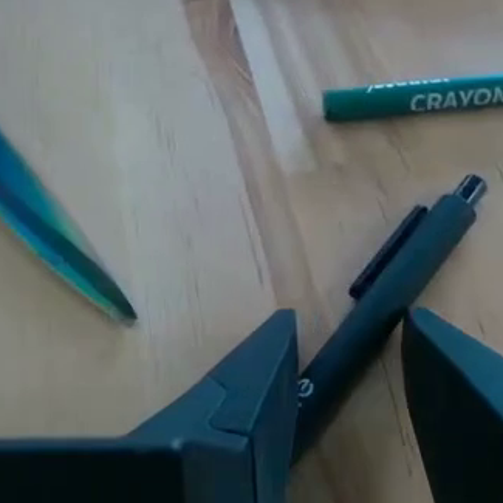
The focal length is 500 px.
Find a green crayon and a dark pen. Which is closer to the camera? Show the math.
Green crayon: at (458, 93), depth ≈ 13.8 cm
Dark pen: at (390, 287), depth ≈ 11.4 cm
Depths: 11.4 < 13.8
Closer: dark pen
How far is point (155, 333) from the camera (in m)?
0.121
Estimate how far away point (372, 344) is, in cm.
11.0
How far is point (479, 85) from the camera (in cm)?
13.7
